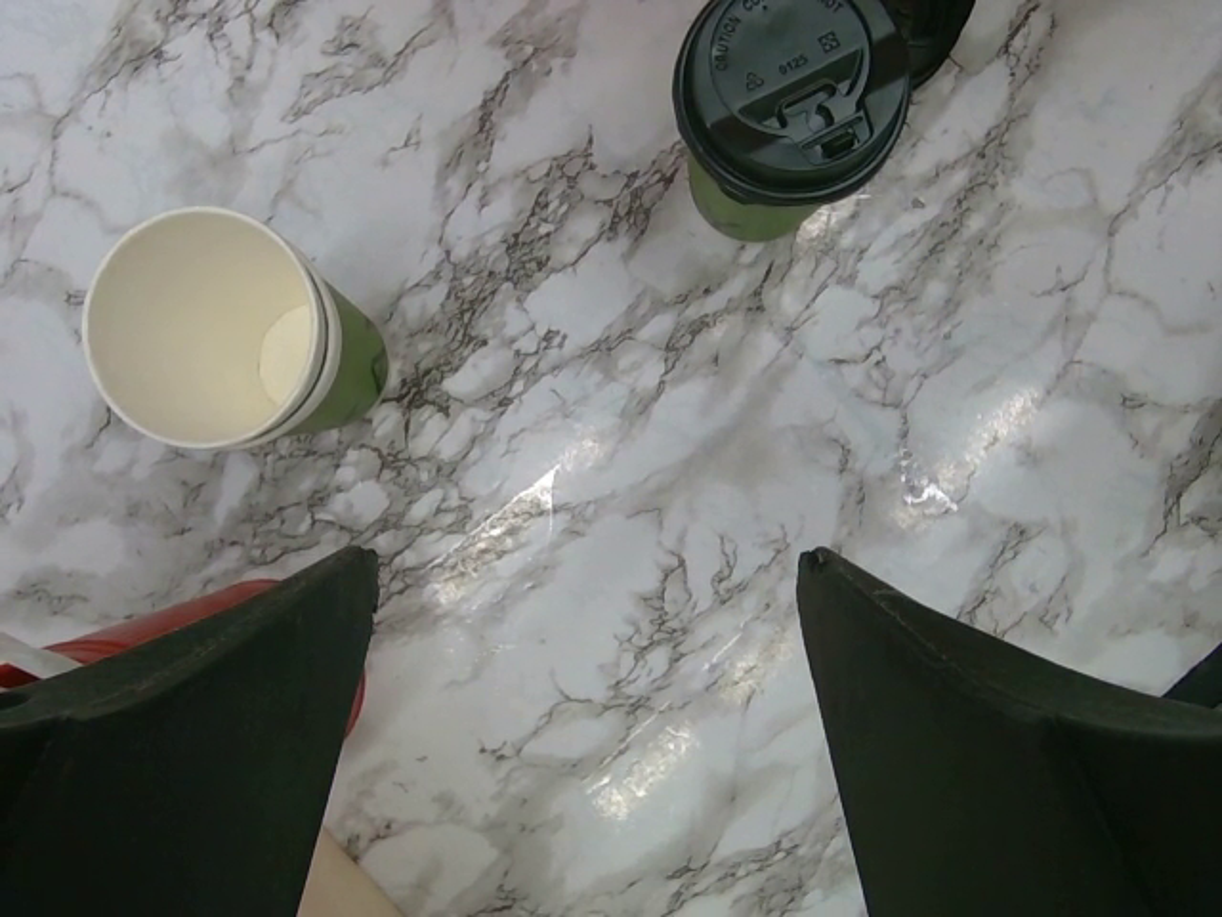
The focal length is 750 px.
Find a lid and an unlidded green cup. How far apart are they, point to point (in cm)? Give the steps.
Lid: at (791, 86), depth ≈ 27.3 cm
Unlidded green cup: at (222, 344), depth ≈ 33.8 cm
Gap in the image plane ≈ 25.8 cm
Depth gap = 33.8 − 27.3 = 6.5 cm
Distance = √(gap in the image plane² + depth gap²) = √(25.8² + 6.5²) = 26.6 cm
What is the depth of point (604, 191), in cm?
39.2
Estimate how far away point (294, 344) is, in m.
0.378
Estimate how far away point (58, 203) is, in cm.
40.1
